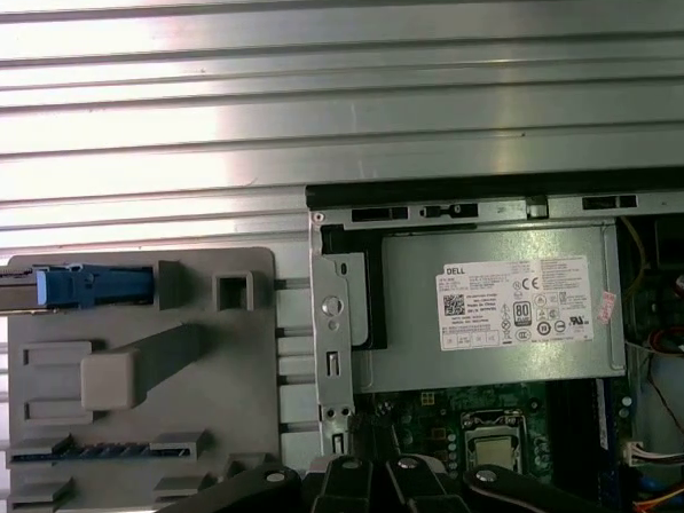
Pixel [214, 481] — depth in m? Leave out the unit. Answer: 0.360
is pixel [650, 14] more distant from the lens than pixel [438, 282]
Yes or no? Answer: Yes
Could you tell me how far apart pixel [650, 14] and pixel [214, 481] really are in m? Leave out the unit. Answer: 0.539
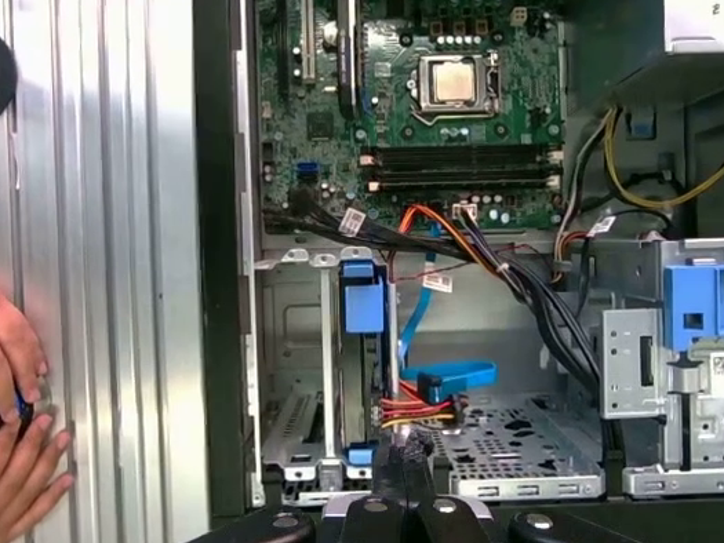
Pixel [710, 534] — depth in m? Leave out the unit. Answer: 0.296
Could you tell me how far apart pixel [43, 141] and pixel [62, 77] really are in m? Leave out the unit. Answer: 0.056
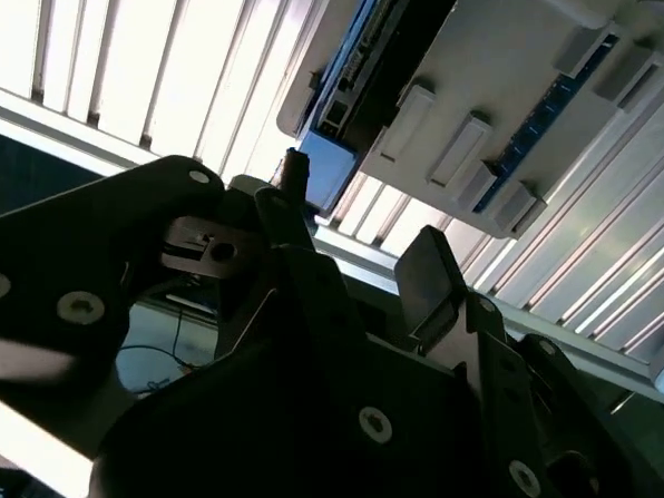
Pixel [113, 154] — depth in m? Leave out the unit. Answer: 0.337
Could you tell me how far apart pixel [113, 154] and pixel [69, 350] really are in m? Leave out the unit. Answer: 0.320
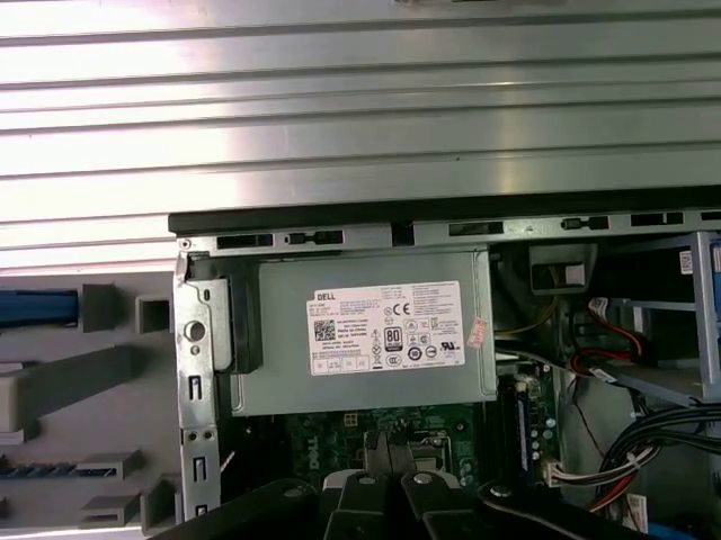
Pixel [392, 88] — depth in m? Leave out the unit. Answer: 0.386
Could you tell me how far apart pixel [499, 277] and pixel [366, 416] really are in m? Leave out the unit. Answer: 0.160
